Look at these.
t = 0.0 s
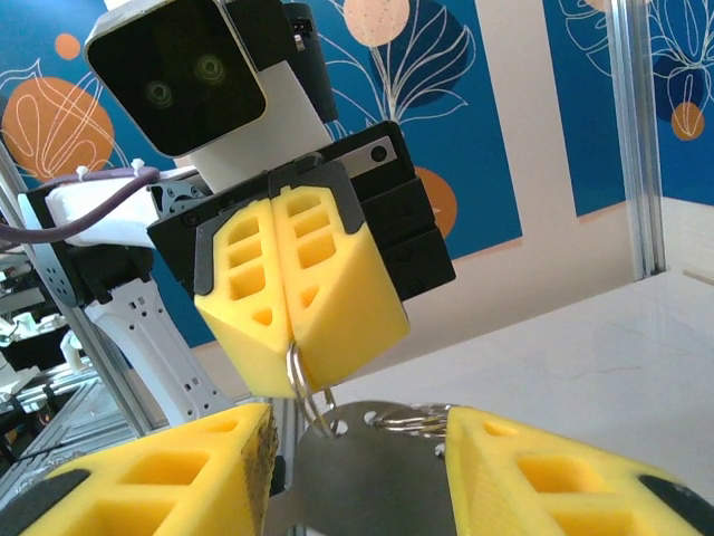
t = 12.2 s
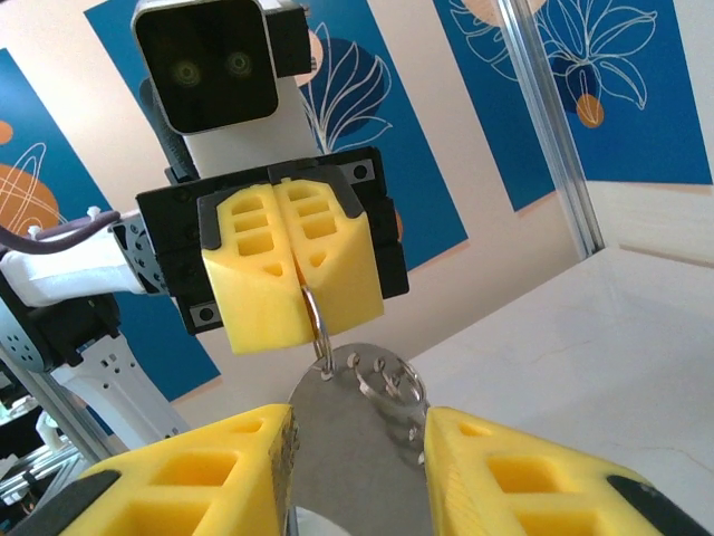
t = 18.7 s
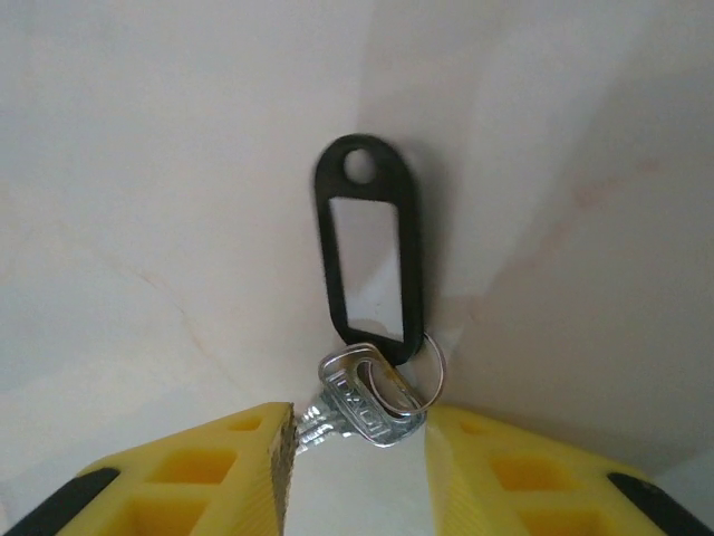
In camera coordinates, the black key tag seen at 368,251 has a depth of 9.4 cm.
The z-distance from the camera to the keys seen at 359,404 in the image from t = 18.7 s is 9.9 cm.
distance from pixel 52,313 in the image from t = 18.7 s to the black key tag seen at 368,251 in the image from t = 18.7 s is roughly 14.5 cm
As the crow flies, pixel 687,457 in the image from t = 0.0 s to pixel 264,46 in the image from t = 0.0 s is 56.0 cm.
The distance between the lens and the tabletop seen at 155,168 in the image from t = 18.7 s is 12.3 cm.
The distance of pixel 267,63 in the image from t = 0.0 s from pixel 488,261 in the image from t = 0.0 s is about 73.4 cm.
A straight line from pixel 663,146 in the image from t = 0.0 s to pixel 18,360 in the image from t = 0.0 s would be 158.8 cm long.
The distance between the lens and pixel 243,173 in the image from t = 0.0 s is 16.5 cm.
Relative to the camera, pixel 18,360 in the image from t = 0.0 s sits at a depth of 119.2 cm.
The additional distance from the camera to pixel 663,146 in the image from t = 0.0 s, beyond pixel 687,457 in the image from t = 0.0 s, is 29.0 cm.
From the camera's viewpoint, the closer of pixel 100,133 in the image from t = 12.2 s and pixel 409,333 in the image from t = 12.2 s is pixel 100,133 in the image from t = 12.2 s.
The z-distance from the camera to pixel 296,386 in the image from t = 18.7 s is 11.4 cm.
